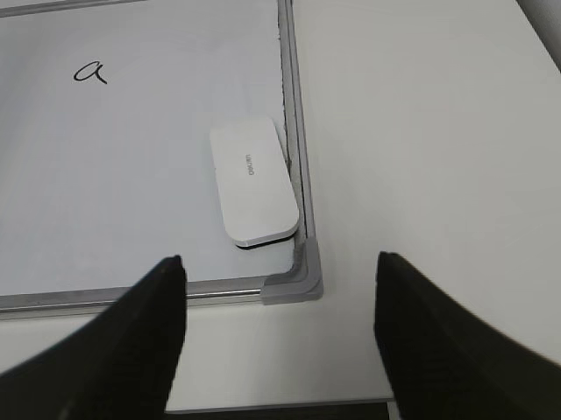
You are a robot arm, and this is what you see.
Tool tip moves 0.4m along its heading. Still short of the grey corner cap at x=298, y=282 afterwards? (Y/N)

N.

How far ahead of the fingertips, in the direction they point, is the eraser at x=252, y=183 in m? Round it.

Around 0.25m.

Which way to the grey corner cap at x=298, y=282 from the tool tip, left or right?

Right.

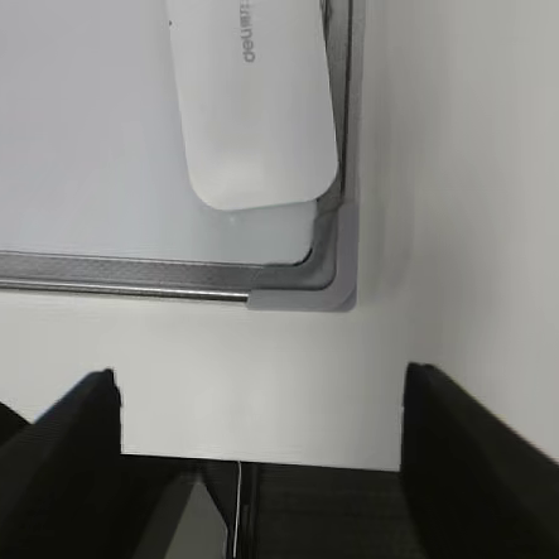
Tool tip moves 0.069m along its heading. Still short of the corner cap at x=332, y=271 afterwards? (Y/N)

Y.

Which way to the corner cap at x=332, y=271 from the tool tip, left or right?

Right.

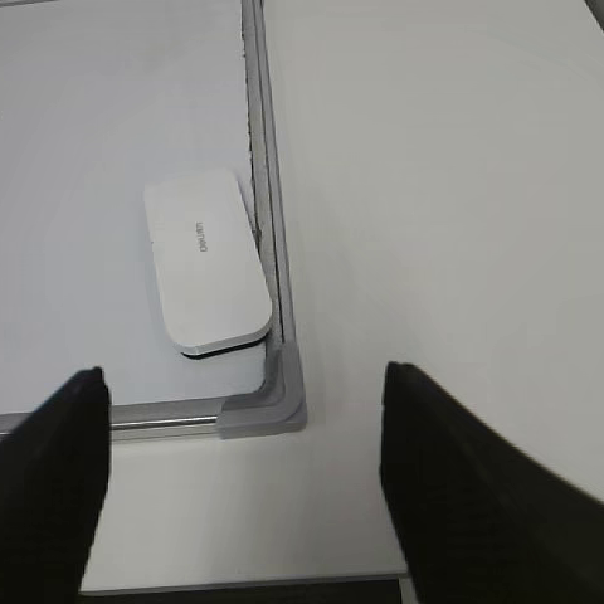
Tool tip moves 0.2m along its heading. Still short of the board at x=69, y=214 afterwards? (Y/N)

Y.

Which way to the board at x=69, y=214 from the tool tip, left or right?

Left.

